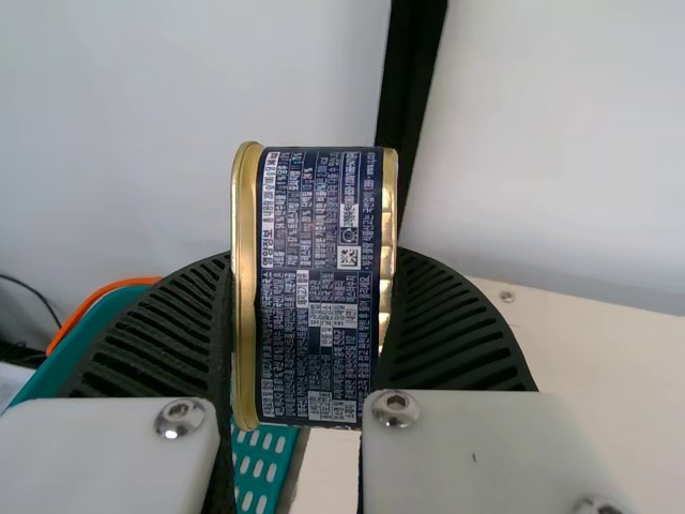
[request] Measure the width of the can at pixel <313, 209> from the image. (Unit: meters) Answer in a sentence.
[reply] From the image, the width of the can at pixel <313, 209> is estimated at 0.044 meters.
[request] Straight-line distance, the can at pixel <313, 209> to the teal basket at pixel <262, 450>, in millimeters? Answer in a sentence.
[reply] Measured point to point, the can at pixel <313, 209> and the teal basket at pixel <262, 450> are 300 millimeters apart.
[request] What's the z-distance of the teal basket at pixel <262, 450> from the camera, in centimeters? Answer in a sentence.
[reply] The depth of the teal basket at pixel <262, 450> is 34.8 centimeters.
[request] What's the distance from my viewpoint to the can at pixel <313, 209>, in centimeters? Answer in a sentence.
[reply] Measured from the camera, the can at pixel <313, 209> is 11.5 centimeters away.
